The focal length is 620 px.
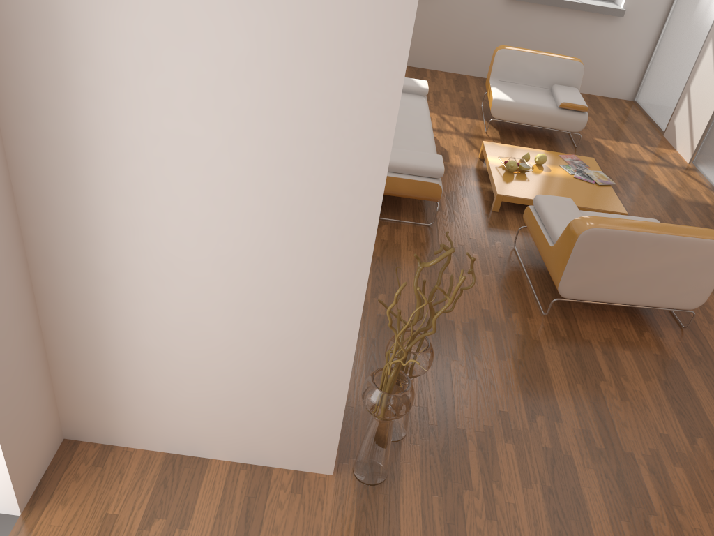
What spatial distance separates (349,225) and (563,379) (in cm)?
191

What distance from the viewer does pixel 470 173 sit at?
17.1 feet

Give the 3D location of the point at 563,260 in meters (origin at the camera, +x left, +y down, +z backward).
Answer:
(-1.16, -0.04, -3.48)

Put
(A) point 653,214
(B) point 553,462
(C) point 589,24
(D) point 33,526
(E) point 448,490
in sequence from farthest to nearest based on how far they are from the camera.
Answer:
(C) point 589,24 → (A) point 653,214 → (B) point 553,462 → (E) point 448,490 → (D) point 33,526

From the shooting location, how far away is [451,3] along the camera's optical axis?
7059 millimetres

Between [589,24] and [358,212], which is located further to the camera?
[589,24]

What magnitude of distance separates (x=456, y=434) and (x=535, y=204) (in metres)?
1.81

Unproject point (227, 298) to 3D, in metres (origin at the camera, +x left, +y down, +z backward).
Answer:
(0.44, 0.10, -2.08)

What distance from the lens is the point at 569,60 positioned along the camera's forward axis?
243 inches

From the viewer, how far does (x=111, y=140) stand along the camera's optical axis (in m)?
1.78

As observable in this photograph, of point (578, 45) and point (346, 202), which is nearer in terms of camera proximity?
point (346, 202)

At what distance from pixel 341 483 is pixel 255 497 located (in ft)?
1.16

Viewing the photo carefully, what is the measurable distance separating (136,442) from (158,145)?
1.35 m

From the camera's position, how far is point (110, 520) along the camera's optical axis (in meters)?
2.29

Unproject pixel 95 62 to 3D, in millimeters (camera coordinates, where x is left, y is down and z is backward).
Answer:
(698, -549, -1653)

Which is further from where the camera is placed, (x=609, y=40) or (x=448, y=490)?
(x=609, y=40)

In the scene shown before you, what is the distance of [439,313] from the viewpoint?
216 centimetres

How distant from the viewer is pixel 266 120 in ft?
5.63

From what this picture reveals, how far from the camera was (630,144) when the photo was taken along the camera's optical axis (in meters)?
6.30

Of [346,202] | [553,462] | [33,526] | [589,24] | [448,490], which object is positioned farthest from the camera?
[589,24]

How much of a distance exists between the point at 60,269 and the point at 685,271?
3170 mm

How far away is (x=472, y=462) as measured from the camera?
2.74 meters

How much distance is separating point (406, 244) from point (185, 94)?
260 cm
